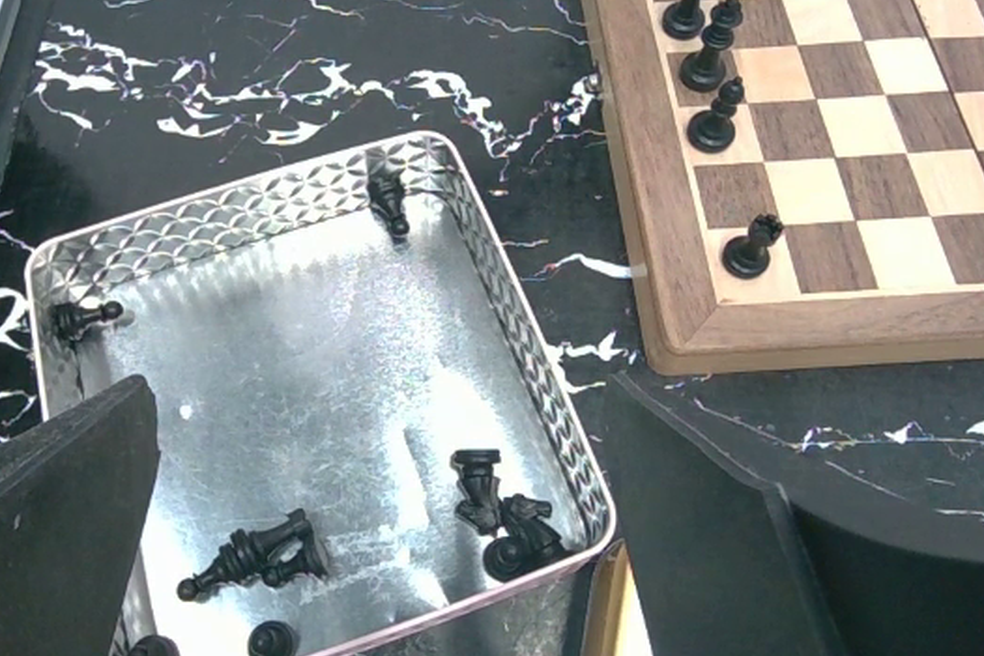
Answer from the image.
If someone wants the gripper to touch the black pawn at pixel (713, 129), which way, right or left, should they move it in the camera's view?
right
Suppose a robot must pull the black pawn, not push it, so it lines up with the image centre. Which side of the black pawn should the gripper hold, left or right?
left
